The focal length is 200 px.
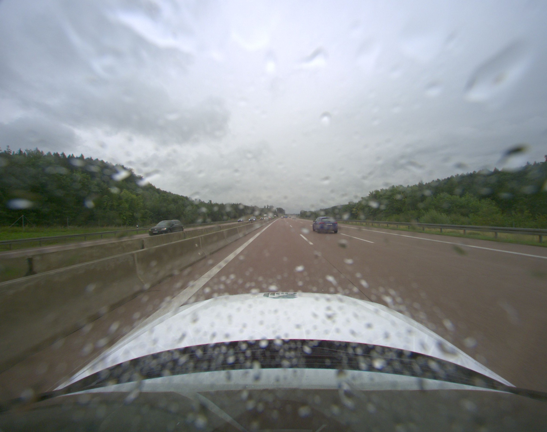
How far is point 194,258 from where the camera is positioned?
22.7 feet

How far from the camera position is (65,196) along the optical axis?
31.7 metres

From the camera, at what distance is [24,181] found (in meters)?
29.8

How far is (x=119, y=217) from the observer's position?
4615cm

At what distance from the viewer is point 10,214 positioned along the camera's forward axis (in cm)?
2602

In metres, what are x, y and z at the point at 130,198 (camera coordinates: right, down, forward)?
(-35.05, -3.93, 48.79)

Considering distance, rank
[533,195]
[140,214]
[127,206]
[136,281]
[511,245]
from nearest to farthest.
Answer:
[136,281] < [511,245] < [533,195] < [127,206] < [140,214]

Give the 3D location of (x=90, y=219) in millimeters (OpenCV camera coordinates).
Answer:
(-34030, 767, 37253)

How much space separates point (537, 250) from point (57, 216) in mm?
49545

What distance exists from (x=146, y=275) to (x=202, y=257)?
9.94ft

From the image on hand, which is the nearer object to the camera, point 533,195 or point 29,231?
point 29,231

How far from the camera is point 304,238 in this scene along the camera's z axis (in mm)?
14069

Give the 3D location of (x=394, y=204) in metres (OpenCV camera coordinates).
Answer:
(40.91, -3.40, 71.52)

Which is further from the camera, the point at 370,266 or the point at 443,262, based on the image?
the point at 443,262

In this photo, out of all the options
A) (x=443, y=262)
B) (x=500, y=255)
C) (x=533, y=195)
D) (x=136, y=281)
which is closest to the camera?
(x=136, y=281)

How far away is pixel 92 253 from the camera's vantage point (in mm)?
5737

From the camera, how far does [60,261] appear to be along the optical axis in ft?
16.1

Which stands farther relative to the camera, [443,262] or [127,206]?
[127,206]

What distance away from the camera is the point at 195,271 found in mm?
5687

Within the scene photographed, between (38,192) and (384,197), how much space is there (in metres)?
86.6

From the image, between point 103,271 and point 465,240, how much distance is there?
1580cm

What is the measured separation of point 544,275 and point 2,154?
160ft

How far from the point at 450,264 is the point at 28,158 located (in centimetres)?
4934
